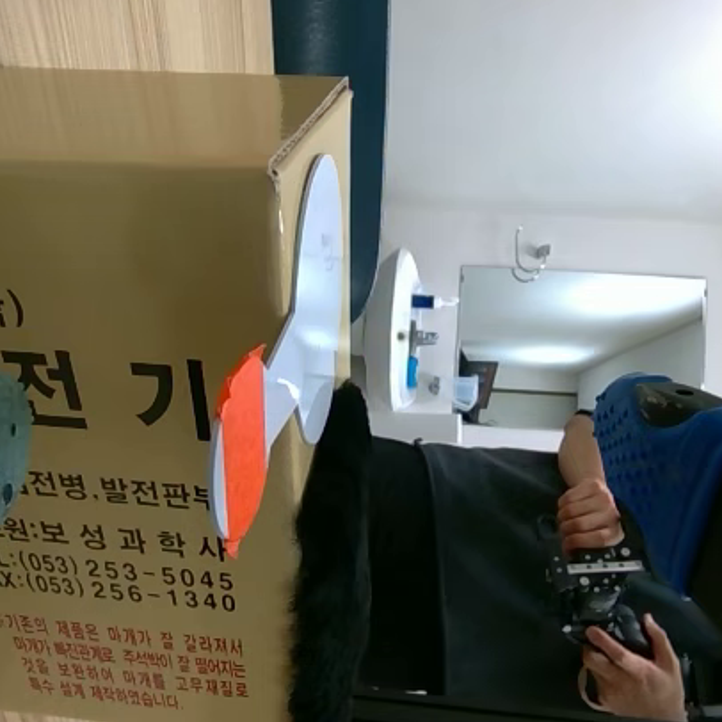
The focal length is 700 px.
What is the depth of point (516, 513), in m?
1.036
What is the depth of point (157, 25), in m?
0.306
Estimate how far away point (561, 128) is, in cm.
203.3
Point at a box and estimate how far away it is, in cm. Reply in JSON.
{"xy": [79, 232], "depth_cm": 12.8}
